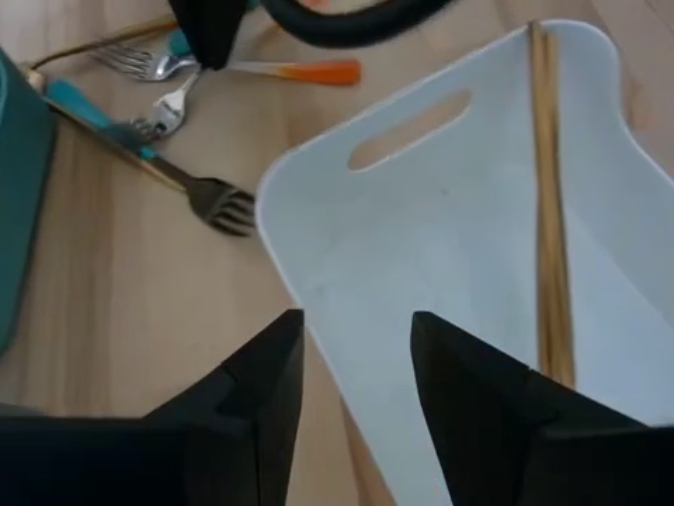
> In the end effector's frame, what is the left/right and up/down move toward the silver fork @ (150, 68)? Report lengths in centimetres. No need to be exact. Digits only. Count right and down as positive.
-12, -7
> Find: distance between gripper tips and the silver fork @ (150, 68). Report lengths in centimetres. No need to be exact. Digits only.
26
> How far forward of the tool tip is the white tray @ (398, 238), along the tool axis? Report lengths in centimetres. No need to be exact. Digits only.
12
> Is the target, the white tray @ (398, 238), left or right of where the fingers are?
right
